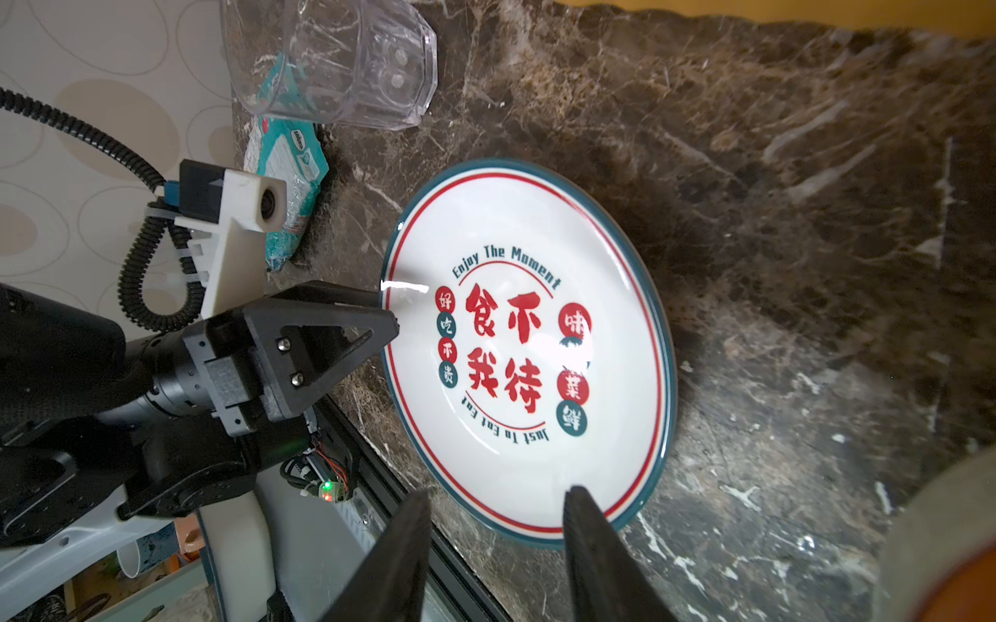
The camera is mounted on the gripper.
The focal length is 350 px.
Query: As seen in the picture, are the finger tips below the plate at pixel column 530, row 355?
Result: yes
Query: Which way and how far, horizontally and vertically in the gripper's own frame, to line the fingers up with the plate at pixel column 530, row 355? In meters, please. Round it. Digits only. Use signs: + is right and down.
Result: +0.02, +0.02
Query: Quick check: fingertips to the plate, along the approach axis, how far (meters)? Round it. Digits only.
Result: 0.10
